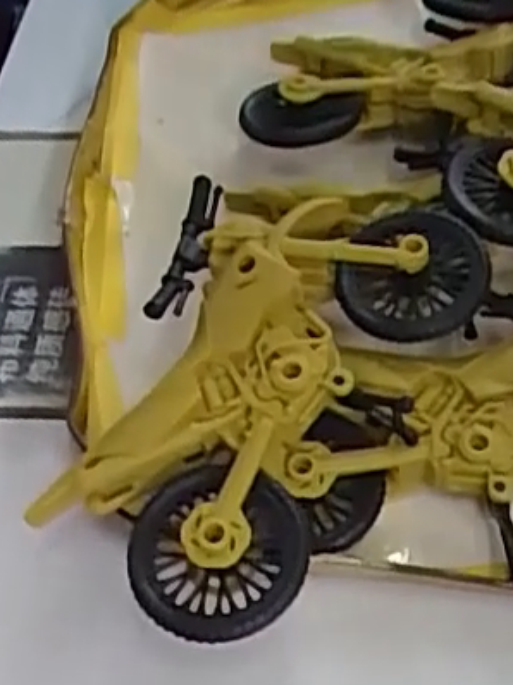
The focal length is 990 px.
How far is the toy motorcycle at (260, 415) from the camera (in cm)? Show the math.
Opposite edges: (410, 211), (185, 640)
Physical span ≈ 11.8 cm
Apparent span = √((410 - 185)² + (640 - 211)²) = 484 px
Depth = focal length · physical span / apparent span = 990 · 11.8 / 484 = 24.1 cm
